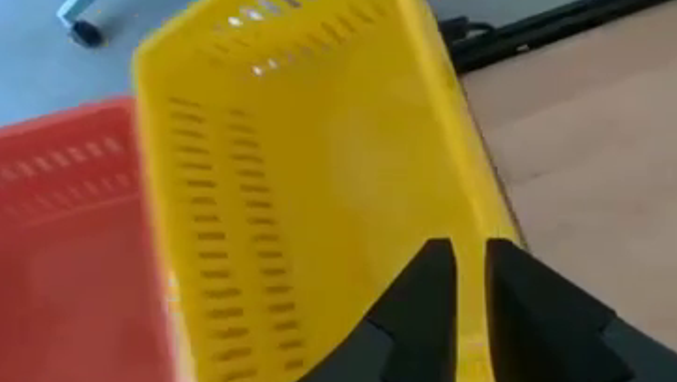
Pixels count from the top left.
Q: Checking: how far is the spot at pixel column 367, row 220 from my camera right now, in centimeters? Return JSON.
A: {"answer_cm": 25.1}
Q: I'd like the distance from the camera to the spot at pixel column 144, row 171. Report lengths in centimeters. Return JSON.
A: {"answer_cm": 22.1}
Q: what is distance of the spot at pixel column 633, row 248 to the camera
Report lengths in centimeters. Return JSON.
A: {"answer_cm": 39.6}
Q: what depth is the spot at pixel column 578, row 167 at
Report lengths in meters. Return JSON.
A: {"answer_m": 0.419}
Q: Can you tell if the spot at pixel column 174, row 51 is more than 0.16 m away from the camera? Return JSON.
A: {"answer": true}
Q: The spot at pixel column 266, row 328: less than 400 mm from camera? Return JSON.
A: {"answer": true}
